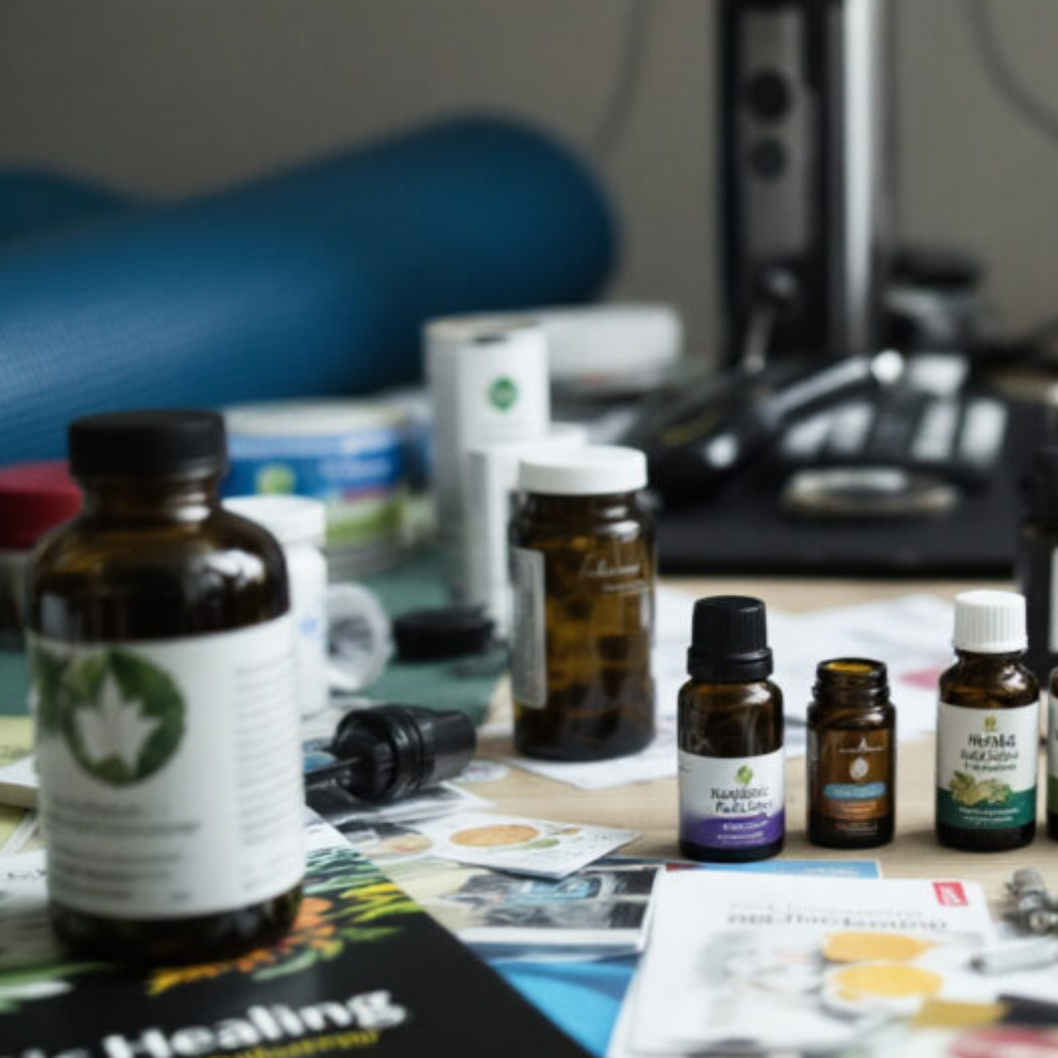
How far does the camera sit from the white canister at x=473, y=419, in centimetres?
123.9cm
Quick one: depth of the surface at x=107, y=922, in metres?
0.819m
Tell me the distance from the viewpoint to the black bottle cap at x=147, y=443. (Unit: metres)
0.805m
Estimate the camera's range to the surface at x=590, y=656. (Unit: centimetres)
104.1cm
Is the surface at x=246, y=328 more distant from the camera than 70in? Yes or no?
no
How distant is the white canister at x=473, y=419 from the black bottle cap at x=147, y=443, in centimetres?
43.8cm
